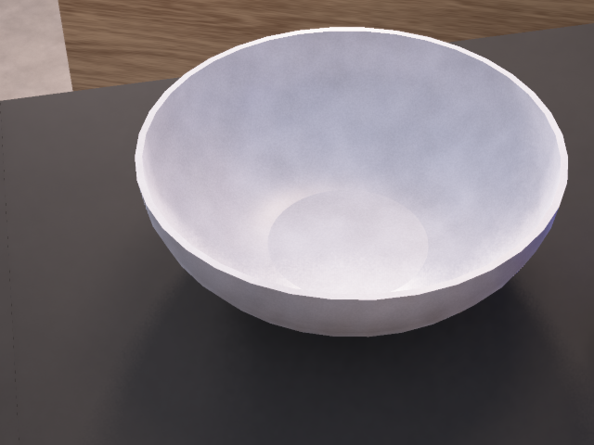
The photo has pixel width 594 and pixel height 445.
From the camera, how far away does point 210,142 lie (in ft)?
1.823

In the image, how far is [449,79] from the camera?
1.850 feet

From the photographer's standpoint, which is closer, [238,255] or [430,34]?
[238,255]

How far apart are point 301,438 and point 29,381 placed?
11.4cm

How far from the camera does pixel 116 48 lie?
4.134 feet

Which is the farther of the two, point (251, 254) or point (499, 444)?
point (251, 254)

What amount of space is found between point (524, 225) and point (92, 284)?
0.618ft

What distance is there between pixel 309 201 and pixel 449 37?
0.645 meters

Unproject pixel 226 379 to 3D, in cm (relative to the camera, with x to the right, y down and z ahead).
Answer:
(-2.8, 6.3, 48.7)

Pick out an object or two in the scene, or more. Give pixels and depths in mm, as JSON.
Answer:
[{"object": "bowl", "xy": [351, 178], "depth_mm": 571}]

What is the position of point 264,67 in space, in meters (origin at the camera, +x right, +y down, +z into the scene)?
(-0.015, -0.073, 0.568)

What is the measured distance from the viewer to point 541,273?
20.89 inches

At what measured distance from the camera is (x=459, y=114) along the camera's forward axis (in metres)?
0.563

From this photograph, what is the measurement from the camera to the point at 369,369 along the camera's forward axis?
0.490 meters

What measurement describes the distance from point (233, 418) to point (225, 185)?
0.410 ft

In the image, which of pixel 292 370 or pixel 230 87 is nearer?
pixel 292 370

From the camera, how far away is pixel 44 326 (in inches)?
20.05

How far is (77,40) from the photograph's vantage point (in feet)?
4.144
